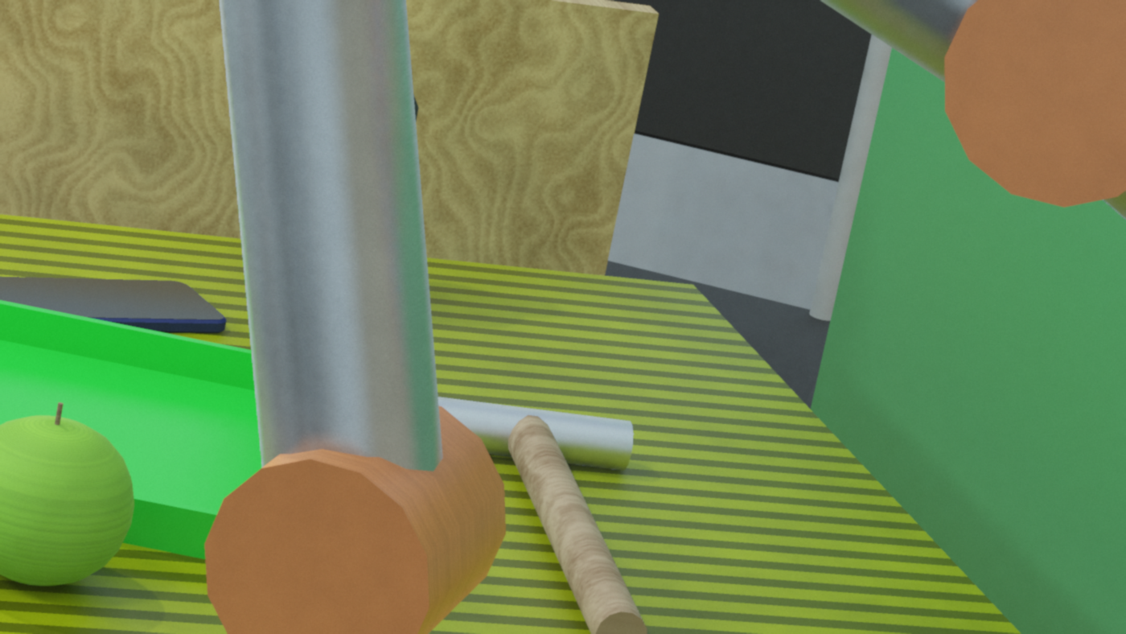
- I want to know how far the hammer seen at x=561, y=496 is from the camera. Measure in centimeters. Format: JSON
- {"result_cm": 192}
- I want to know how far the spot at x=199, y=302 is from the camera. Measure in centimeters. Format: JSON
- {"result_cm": 216}
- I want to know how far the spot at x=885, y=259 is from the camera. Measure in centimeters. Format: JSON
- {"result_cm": 239}
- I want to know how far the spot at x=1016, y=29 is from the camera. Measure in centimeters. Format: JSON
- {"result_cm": 141}
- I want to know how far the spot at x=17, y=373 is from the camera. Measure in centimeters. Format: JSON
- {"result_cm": 200}
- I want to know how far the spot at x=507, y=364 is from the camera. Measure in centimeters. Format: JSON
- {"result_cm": 219}
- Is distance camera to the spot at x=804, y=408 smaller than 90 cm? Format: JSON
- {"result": false}
